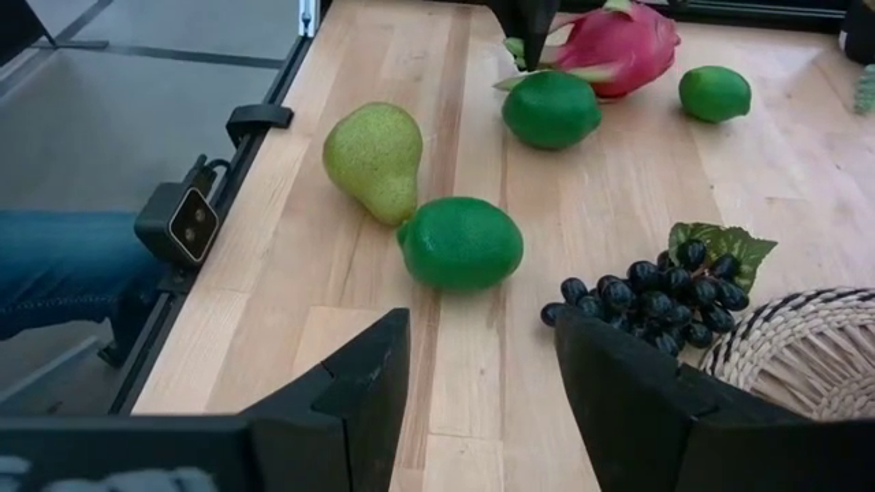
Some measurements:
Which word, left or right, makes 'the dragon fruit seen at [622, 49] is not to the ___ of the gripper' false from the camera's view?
right
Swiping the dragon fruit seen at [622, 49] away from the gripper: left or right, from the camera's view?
right
